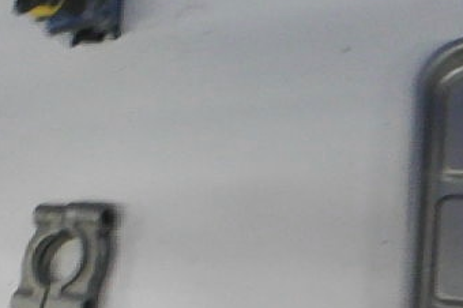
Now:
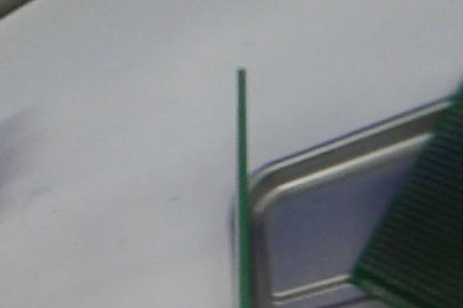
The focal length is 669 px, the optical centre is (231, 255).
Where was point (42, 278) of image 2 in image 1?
[195, 92]
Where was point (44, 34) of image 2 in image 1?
out of view
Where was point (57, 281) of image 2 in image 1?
[211, 99]
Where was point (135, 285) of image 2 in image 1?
[295, 124]
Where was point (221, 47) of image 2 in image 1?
out of view
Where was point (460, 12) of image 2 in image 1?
out of view
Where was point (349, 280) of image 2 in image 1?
out of view
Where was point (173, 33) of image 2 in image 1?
out of view
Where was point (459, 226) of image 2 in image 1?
out of view
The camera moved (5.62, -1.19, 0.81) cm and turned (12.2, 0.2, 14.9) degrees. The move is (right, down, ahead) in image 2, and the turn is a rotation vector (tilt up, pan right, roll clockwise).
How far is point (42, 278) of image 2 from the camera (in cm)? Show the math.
Same point in image 1: (195, 92)
Lens distortion: small
Corrected for the turn = (195, 92) rotated by (-12.2, -0.2, -14.9) degrees = (172, 250)
Shift in x = 172 − 42 = 130 px
Pixels from centre = 172 − 231 = -59 px
Depth = (focal length × move right − pixels from centre × move ahead) / shift = (669 × 5.62 − (-59) × 0.81) / 130 = (3759.78 − (-47.79)) / 130 = 3807.57 / 130 = 29.3 cm
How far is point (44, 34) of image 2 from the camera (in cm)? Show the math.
Same point in image 1: out of view, so can't triangulate
Depth by eye ≈ 35.0 cm
